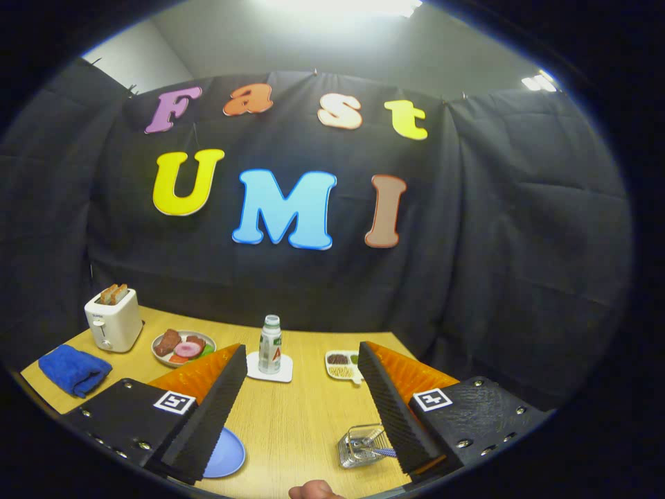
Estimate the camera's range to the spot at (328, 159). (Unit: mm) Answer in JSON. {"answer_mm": 772}
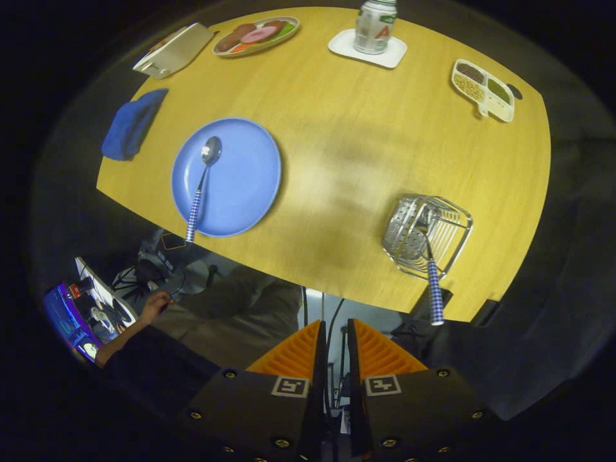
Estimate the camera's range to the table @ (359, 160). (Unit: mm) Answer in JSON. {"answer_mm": 289}
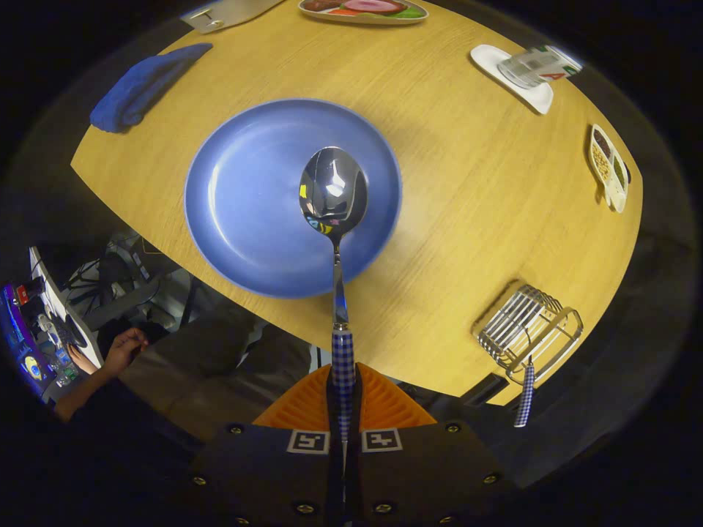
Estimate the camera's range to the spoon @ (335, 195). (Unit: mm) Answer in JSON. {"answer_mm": 154}
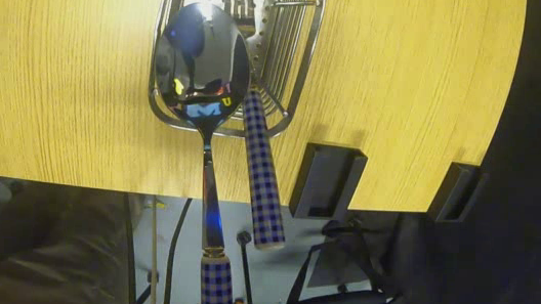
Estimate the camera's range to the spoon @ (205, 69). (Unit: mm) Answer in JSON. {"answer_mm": 148}
